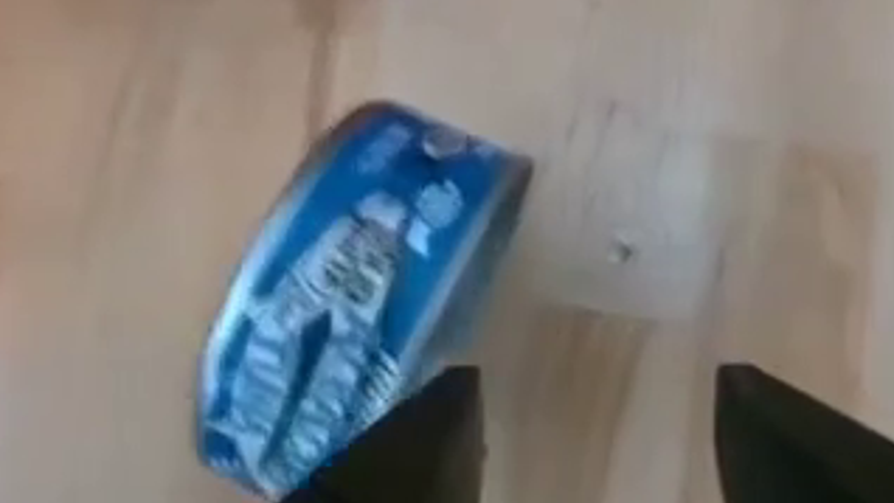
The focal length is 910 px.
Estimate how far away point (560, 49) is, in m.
0.234
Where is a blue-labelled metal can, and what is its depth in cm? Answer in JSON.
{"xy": [364, 273], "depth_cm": 15.0}
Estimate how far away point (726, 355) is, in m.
0.230
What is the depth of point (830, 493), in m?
0.075
